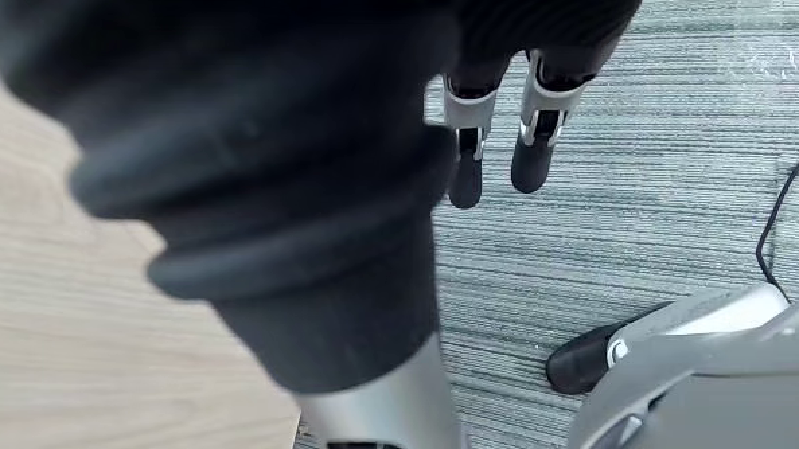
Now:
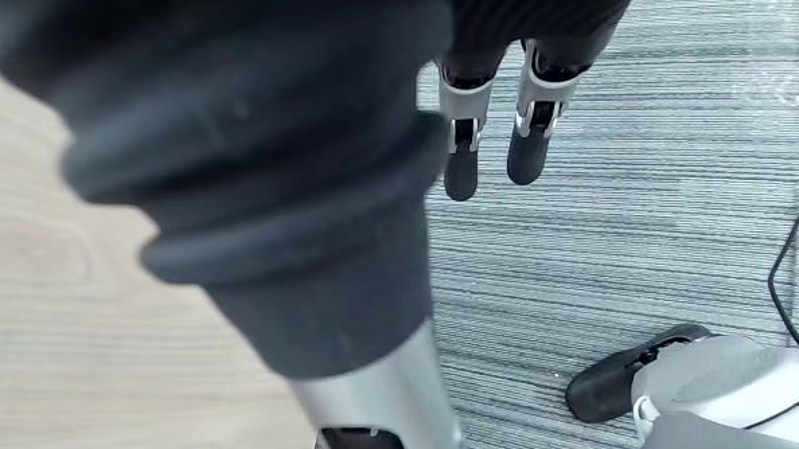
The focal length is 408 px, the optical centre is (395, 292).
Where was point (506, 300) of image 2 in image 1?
[489, 274]
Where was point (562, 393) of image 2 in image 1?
[542, 364]
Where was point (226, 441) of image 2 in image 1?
[206, 400]
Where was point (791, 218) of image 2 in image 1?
[772, 191]
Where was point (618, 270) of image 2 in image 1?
[599, 244]
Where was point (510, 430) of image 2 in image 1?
[490, 401]
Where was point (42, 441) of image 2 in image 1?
[14, 378]
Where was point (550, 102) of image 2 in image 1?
on the gripper
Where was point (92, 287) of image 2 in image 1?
[64, 231]
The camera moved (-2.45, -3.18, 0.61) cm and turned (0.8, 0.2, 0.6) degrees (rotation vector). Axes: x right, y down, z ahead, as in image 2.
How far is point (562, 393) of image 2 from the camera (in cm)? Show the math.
Match in image 1: (542, 364)
Lens distortion: small
Without the rotation = (542, 364) rotated by (-0.8, -0.2, -0.6) degrees = (542, 368)
Shift in y = 368 − 393 = -25 px
Pixels from centre = 368 − 292 = 76 px
Depth = (focal length × move down − pixels from centre × move ahead) / shift = (408 × (-3.18) − 76 × 0.61) / (-25) = (-1297.44 − 46.36) / (-25) = -1343.8 / (-25) = 53.8 cm
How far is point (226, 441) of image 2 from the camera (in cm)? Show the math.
Match in image 1: (206, 400)
Lens distortion: small
Without the rotation = (206, 400) rotated by (-0.8, -0.2, -0.6) degrees = (205, 408)
Shift in y = 408 − 441 = -33 px
Pixels from centre = 408 − 292 = 116 px
Depth = (focal length × move down − pixels from centre × move ahead) / shift = (408 × (-3.18) − 116 × 0.61) / (-33) = (-1297.44 − 70.76) / (-33) = -1368.2 / (-33) = 41.5 cm
